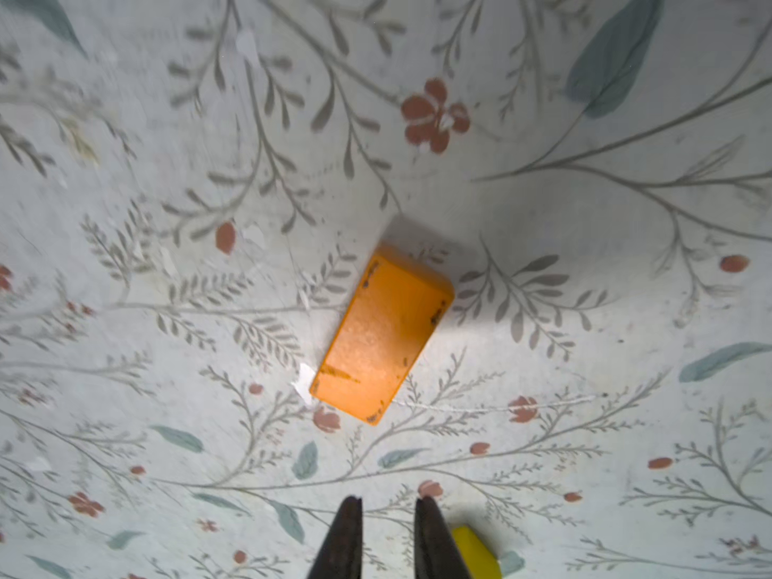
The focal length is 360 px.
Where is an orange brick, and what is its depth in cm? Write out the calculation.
Location: (403, 298)
Endpoints: (344, 317), (417, 357)
Apparent span = √((417 - 344)² + (357 - 317)²) = 83 px
True span ≈ 2.7 cm
Distance from the camera = focal length × true span / apparent span = 360 × 2.7 / 83 = 11.7 cm
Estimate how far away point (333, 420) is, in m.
0.15
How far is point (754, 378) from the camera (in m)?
0.13
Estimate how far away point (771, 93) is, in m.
0.10
